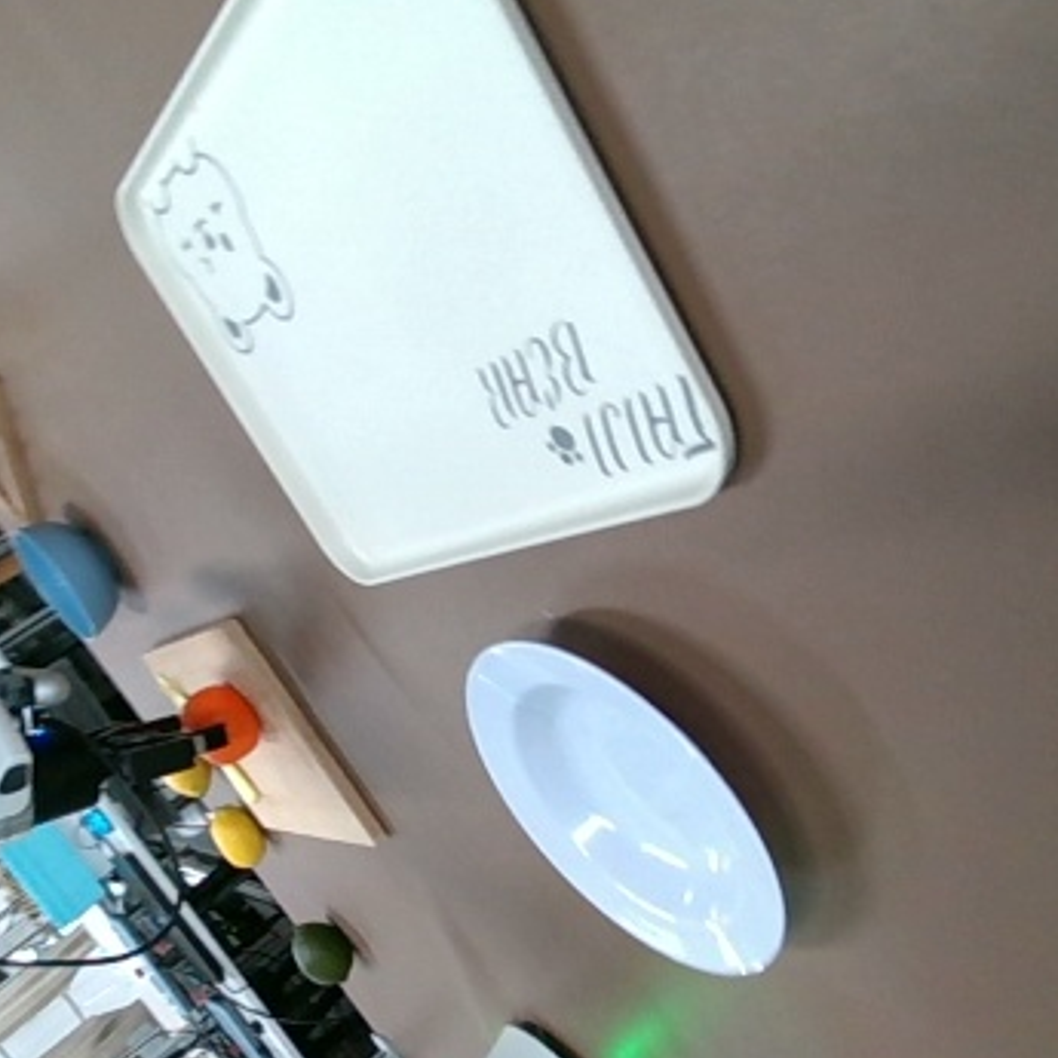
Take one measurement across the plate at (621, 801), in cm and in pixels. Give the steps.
Actual span ≈ 21.6 cm
Edges: (477, 660), (774, 957)
Apparent span = √((774 - 477)² + (957 - 660)²) = 420 px
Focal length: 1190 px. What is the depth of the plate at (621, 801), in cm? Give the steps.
Distance = focal length · actual span / apparent span = 1190 · 21.6 / 420 = 61.2 cm
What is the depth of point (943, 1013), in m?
0.577
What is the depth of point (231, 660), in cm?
105.8
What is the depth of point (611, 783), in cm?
67.2
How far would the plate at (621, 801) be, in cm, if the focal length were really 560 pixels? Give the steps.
Distance = focal length · actual span / apparent span = 560 · 21.6 / 420 = 28.8 cm
